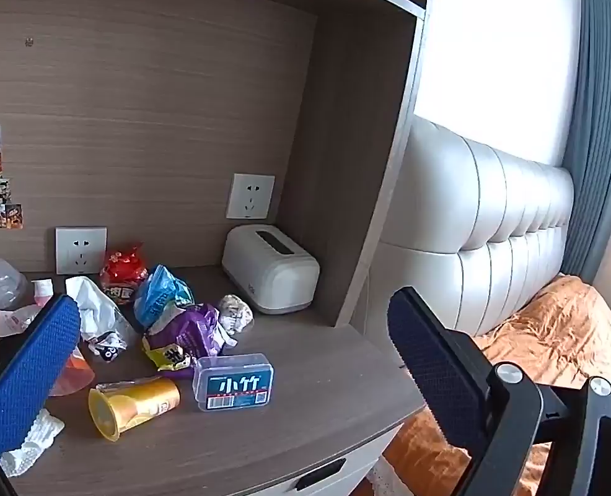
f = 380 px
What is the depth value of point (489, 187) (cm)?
around 90 cm
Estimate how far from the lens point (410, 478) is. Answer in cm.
around 70 cm
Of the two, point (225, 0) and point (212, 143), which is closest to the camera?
point (225, 0)
